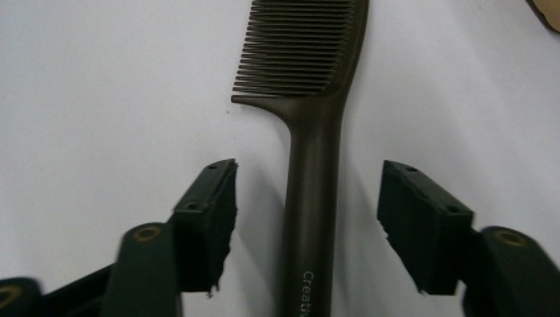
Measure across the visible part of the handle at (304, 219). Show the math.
Real size ≈ 1.9 cm
Opposite edges: (284, 218), (334, 221)
Apparent size = √((334 − 284)² + (221 − 218)²) = 50 px
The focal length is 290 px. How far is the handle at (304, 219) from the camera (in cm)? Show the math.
Depth = focal length × real size / apparent size = 290 × 1.9 / 50 = 11.0 cm
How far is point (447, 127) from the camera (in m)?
0.12
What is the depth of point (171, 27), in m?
0.13
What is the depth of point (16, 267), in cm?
11.3
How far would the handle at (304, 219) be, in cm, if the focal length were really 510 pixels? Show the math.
Depth = focal length × real size / apparent size = 510 × 1.9 / 50 = 19.4 cm
